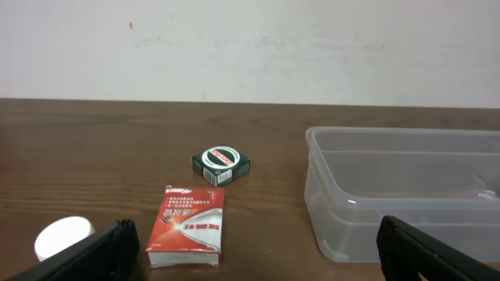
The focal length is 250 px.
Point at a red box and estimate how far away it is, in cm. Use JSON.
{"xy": [184, 240], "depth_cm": 24.8}
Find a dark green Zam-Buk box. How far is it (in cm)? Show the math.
Pixel: (221, 165)
Edges: (201, 174), (242, 155)
Span in the image = sqrt((242 - 201)**2 + (174 - 155)**2) = 45 px
Real span ~ 6.7 cm
Distance = focal length * real span / span in the image = 250 * 6.7 / 45 = 37.2 cm
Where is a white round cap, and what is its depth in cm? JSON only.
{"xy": [72, 229], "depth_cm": 16.5}
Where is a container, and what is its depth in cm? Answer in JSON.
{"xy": [417, 175], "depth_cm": 34.7}
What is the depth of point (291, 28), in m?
0.540
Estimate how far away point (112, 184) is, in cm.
35.4
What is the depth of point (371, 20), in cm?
54.0
